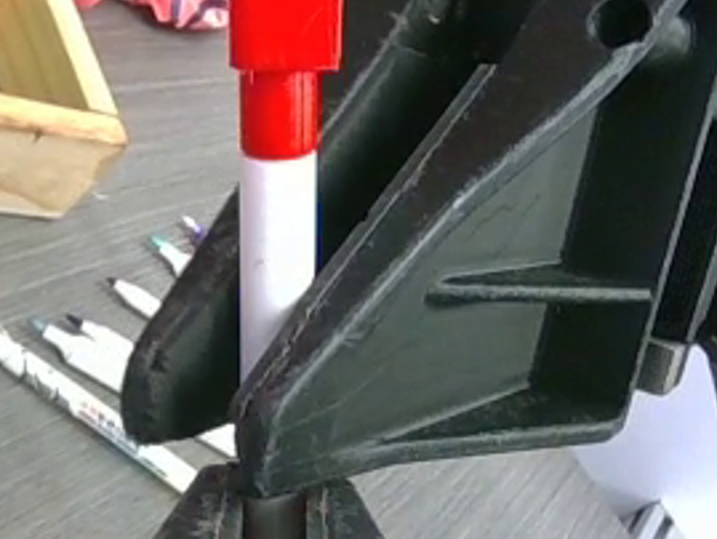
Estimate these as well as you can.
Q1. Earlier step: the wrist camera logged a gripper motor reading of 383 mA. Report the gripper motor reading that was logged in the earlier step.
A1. The logged gripper motor reading was 383 mA.

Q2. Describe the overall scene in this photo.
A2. A black gripper is holding an upright white marker with a red cap above a grey wood-grain surface. Several other white pens or markers lie on the surface to the left, near part of a light wooden object. Something white is partly visible at the lower right.

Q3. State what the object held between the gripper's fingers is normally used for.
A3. Writing or drawing

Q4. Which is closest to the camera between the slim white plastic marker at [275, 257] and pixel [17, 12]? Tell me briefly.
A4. Pretty sure it's the slim white plastic marker at [275, 257].

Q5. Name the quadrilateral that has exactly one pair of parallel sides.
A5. A trapezoid (trapezium in British English)

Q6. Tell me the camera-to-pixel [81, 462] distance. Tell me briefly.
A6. Roughly 38.2 centimeters.

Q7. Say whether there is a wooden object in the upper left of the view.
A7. Yes, part of a light wooden object is visible in the upper left.

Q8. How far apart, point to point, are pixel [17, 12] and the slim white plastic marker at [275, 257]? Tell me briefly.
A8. Around 37.0 centimeters.

